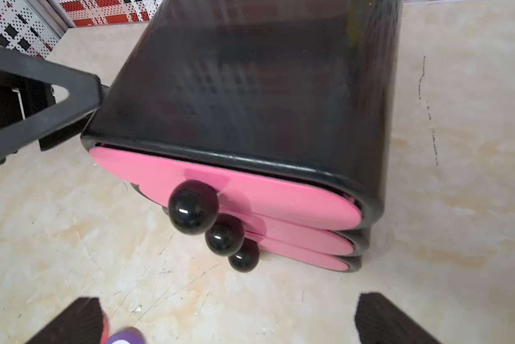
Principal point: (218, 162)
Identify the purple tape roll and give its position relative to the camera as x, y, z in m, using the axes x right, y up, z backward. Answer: (-0.101, -0.178, -0.290)
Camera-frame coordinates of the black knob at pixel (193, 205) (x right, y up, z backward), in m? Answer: (-0.017, -0.024, -0.153)
